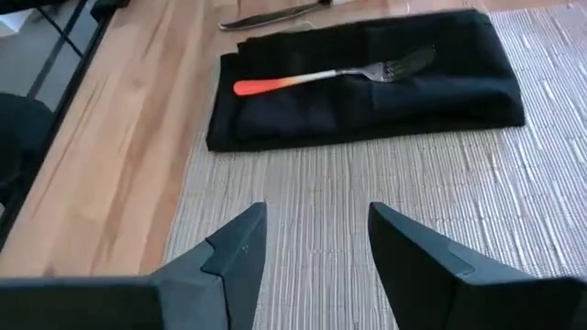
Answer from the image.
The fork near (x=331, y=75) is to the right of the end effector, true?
yes

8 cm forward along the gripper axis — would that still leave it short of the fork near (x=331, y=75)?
yes

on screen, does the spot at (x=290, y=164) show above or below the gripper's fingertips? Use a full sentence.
In the picture, the spot at (x=290, y=164) is above the gripper's fingertips.

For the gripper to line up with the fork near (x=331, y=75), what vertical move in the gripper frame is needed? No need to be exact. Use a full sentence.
Measured in the wrist cam image, the fork near (x=331, y=75)'s vertical distance from the end effector's aim line is 4 cm up.

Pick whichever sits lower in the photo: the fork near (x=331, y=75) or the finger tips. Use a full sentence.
In the photo, the finger tips appear lower than the fork near (x=331, y=75).

